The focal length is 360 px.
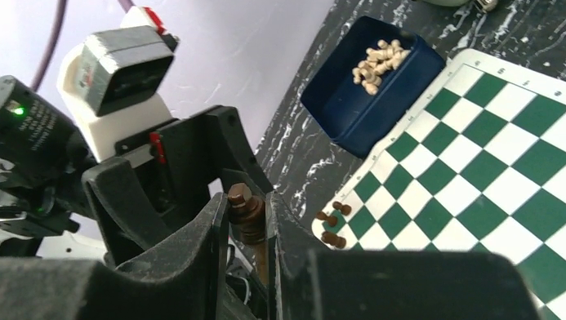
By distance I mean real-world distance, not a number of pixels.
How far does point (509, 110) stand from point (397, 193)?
15.3cm

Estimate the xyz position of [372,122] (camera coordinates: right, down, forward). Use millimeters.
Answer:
(125, -52, 505)

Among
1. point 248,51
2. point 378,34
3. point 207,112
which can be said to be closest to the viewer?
point 207,112

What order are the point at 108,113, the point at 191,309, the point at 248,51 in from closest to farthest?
the point at 191,309 → the point at 108,113 → the point at 248,51

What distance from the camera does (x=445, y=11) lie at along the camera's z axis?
53.4cm

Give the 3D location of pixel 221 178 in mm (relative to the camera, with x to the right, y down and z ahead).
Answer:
(-43, 13, 248)

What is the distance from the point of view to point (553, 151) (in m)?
0.339

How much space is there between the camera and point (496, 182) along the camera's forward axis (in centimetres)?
36.7

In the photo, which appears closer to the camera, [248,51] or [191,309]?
[191,309]

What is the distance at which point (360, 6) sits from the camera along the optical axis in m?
0.741

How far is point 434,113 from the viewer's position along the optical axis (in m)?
0.469

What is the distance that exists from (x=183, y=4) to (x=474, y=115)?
612 millimetres

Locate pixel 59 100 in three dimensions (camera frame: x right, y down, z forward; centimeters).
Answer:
(-44.7, -11.8, 68.1)

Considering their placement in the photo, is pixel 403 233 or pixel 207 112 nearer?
pixel 207 112

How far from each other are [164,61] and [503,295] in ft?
0.622

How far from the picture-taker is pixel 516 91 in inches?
15.42

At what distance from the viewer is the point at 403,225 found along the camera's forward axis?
1.421 feet

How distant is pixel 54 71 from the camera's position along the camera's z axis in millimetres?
668

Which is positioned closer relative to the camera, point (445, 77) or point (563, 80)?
point (563, 80)

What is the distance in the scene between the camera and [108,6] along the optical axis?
2.246 ft

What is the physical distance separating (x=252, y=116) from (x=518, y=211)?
2.064 feet

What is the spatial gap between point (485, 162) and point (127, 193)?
36.2 centimetres

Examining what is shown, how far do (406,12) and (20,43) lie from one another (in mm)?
706
